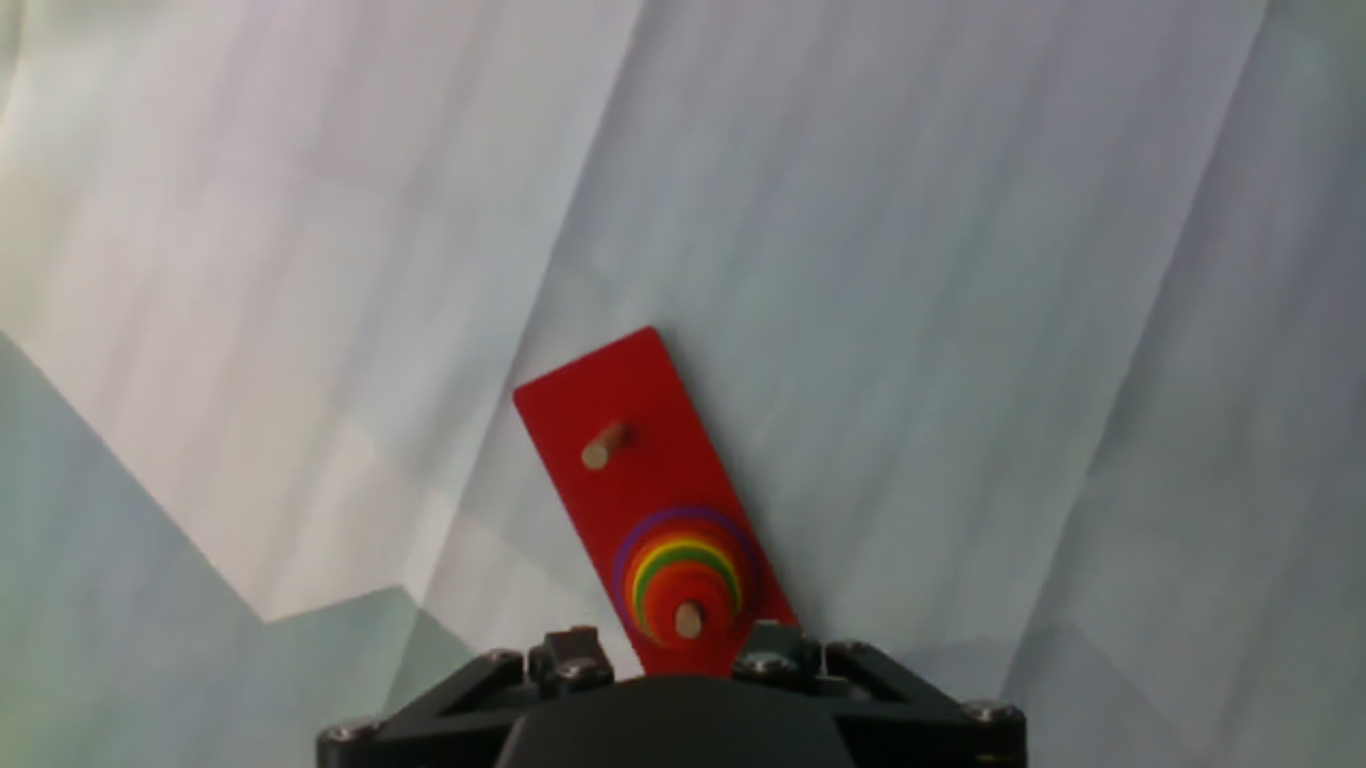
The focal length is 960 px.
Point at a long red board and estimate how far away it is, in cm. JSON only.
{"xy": [639, 387], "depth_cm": 35.2}
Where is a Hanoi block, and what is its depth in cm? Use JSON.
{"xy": [671, 592], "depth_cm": 30.7}
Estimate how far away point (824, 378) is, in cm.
36.4
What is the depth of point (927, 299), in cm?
36.3
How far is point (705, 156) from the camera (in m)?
0.36
